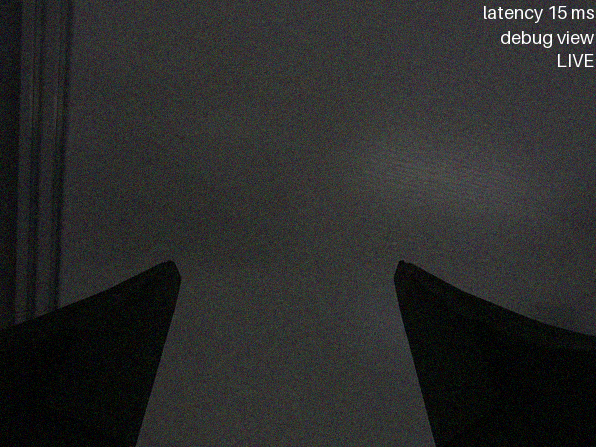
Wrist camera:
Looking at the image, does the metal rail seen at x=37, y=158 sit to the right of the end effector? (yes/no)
No
